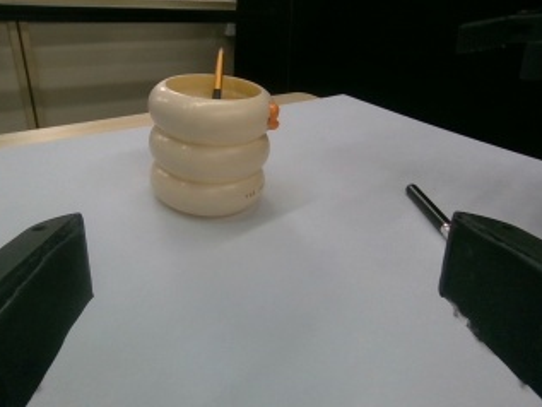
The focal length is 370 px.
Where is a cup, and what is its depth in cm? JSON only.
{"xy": [207, 137], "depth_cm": 27.1}
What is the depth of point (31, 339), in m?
0.068
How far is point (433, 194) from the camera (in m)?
0.385
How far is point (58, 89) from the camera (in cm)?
143.5
